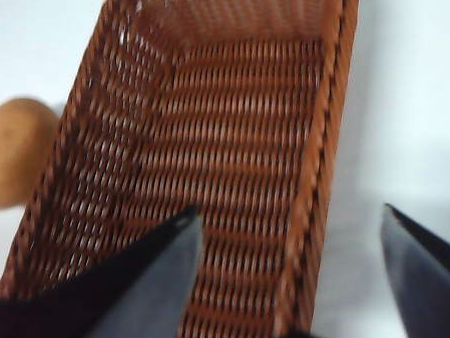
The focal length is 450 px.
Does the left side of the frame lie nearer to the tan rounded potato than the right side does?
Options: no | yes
yes
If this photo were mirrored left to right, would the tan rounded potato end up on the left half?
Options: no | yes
no
